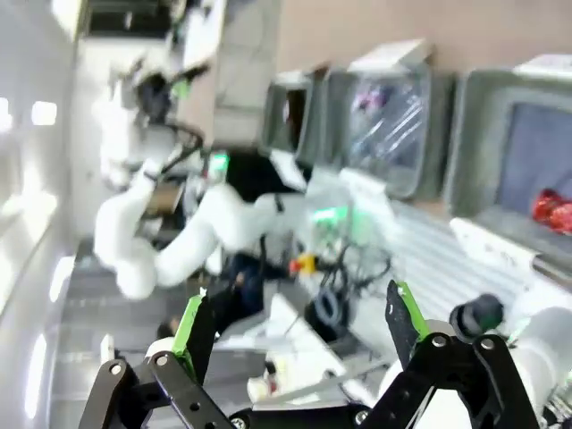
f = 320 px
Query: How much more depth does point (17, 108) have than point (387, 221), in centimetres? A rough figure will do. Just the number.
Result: 139
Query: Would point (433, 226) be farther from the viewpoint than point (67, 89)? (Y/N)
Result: N.
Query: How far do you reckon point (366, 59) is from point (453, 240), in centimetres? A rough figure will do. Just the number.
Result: 42
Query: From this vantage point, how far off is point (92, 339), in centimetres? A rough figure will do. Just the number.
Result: 312
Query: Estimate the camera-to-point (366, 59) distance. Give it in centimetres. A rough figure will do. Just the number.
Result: 56
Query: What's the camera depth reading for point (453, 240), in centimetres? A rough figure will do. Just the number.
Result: 65
